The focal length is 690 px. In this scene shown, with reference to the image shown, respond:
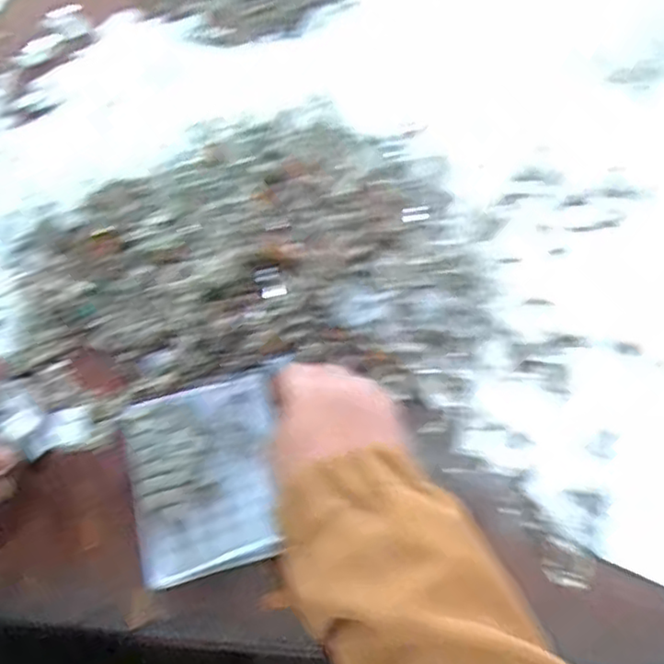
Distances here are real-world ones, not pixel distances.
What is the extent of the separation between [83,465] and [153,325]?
106 mm

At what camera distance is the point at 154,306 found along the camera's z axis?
0.488m

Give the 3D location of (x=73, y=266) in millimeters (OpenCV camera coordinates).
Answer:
(-195, -50, 522)

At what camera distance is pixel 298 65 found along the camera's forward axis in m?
0.851

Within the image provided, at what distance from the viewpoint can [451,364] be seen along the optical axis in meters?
0.487

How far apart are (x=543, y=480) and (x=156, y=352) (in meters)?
0.278

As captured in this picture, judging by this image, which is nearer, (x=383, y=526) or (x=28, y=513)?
(x=383, y=526)

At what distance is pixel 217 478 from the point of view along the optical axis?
1.443 ft

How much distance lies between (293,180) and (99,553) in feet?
0.878

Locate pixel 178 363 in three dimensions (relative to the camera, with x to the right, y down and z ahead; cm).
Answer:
(-10.8, 2.2, 49.0)

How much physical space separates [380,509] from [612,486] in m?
0.189

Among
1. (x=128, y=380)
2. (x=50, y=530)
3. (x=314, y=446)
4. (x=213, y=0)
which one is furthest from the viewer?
(x=213, y=0)

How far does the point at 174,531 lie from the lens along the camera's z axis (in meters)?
0.422

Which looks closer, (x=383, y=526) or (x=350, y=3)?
(x=383, y=526)

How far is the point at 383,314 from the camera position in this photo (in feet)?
1.627

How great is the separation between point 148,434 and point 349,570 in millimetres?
203

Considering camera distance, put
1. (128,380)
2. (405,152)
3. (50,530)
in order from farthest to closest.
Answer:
(405,152) → (128,380) → (50,530)

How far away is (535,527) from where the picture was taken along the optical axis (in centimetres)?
42.6

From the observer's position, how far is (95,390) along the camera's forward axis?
48.6cm

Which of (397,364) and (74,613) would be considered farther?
(397,364)

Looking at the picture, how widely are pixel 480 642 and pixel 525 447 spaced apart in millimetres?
186

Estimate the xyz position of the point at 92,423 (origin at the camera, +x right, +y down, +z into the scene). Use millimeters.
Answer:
(-163, 62, 470)

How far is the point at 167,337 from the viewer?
0.486 metres
